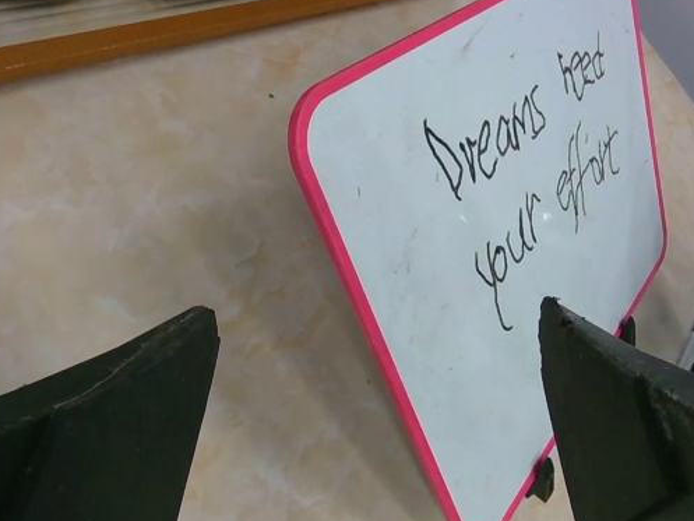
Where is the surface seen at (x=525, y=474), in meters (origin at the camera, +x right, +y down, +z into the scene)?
(0.113, 0.135, 0.340)

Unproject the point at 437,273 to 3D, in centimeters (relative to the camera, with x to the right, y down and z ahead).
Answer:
(4.5, 0.6, 26.8)

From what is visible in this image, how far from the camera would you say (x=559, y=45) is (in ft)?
1.07

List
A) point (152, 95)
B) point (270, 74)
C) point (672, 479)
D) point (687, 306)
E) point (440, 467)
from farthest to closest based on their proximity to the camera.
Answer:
point (687, 306), point (270, 74), point (152, 95), point (440, 467), point (672, 479)

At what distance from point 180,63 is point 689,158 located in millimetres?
577

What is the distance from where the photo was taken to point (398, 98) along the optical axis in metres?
0.24

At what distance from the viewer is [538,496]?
0.36 metres

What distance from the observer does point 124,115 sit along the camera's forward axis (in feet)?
1.22

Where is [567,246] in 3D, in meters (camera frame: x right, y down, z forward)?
(0.147, -0.009, 0.357)

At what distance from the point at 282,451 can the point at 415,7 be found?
436 millimetres

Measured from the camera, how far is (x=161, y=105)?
384mm

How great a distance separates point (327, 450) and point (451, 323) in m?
0.12

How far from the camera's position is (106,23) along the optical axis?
38.9 centimetres

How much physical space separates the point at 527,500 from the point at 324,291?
20.0cm

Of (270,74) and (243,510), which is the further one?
(270,74)

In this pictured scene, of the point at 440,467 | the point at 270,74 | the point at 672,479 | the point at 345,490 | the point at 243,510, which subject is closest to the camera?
the point at 672,479

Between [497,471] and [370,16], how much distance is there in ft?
1.33

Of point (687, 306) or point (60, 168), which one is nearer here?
point (60, 168)

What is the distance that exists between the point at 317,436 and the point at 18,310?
0.18 m

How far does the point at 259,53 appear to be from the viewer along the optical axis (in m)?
0.44

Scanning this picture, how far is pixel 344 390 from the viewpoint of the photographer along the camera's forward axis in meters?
0.35

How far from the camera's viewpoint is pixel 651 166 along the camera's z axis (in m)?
0.45
